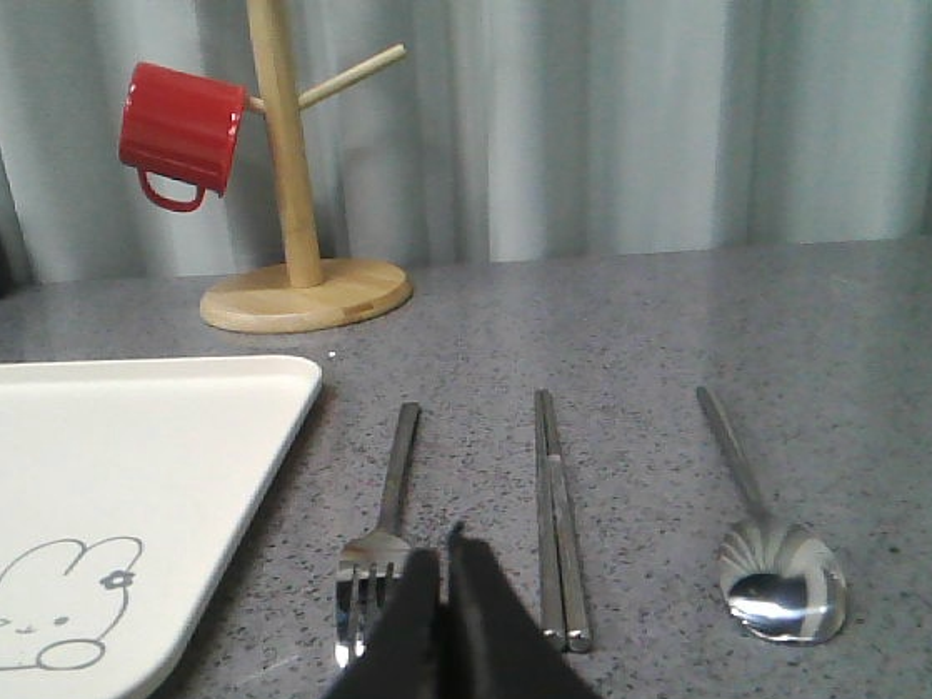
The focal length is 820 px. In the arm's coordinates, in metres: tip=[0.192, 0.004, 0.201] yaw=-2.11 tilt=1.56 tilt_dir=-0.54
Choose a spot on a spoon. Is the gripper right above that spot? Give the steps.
Spoon: pixel (769, 553)
Going straight down, the gripper lands: below the picture
Gap right in the picture ≈ 0.097 m
Gap up in the picture ≈ 0.132 m
Picture right, in the arm's axes = (cos(yaw), sin(yaw)) = (cos(-2.11), sin(-2.11)) = (-0.513, -0.858)
Picture up, in the arm's axes = (-sin(yaw), cos(yaw)) = (0.858, -0.513)
Move = gap right × picture right + gap up × picture up = 0.097 × (-0.513, -0.858) + 0.132 × (0.858, -0.513) = (0.063, -0.151) m
Goal = tip + move = (0.192, 0.004) + (0.063, -0.151) = (0.255, -0.147) m
Length of the move = √(0.063² + (-0.151)²) = 0.164 m
Lined up (within 0.02 m)? 0.164 ≥ 0.02, so no
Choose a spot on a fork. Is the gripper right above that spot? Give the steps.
Fork: pixel (380, 531)
Going straight down, the gripper lands: below the picture
Gap right in the picture ≈ -0.032 m
Gap up in the picture ≈ 0.165 m
Picture right, in the arm's axes = (cos(yaw), sin(yaw)) = (cos(-2.11), sin(-2.11)) = (-0.513, -0.858)
Picture up, in the arm's axes = (-sin(yaw), cos(yaw)) = (0.858, -0.513)
Move = gap right × picture right + gap up × picture up = -0.032 × (-0.513, -0.858) + 0.165 × (0.858, -0.513) = (0.158, -0.057) m
Goal = tip + move = (0.192, 0.004) + (0.158, -0.057) = (0.350, -0.053) m
Length of the move = √(0.158² + (-0.057)²) = 0.168 m
Lined up (within 0.02 m)? 0.168 ≥ 0.02, so no
